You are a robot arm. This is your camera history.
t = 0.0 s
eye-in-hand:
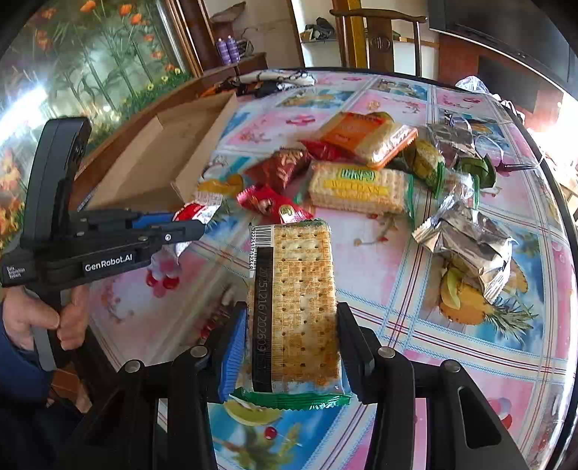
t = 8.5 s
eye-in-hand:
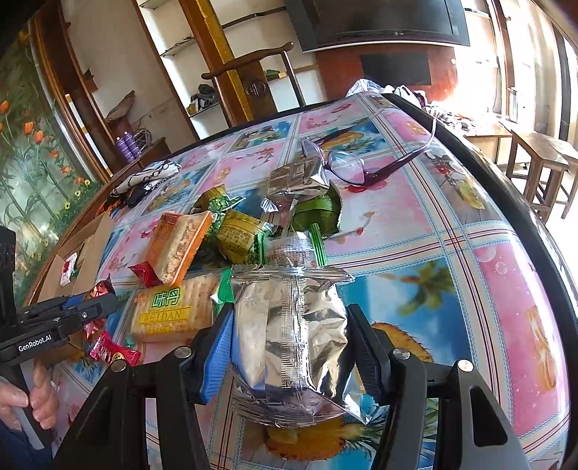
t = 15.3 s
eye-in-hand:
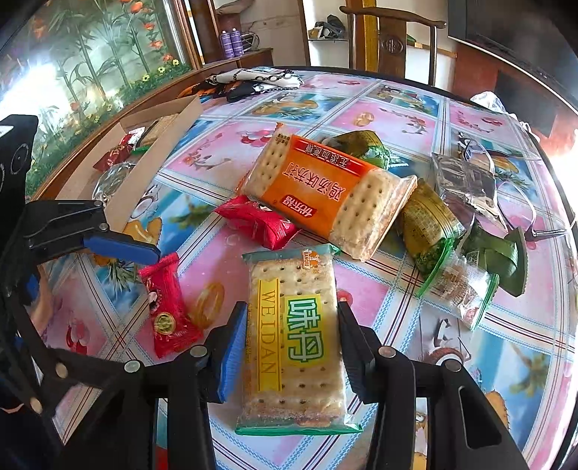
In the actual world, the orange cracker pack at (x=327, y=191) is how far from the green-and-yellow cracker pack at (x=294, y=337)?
8.9 centimeters.
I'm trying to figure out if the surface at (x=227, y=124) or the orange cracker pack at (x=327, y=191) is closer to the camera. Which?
The orange cracker pack at (x=327, y=191).
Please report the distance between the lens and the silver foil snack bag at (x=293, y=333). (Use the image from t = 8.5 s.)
9.0 centimeters.
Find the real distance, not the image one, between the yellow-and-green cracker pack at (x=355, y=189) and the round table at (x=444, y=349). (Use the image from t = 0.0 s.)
14.5 centimeters.
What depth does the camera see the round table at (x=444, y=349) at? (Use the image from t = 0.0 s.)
11.4 centimeters.
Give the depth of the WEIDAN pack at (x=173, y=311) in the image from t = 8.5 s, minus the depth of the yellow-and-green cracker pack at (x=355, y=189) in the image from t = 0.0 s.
-4.0 centimeters.
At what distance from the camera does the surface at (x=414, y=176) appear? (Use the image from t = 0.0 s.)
21.5 centimeters.
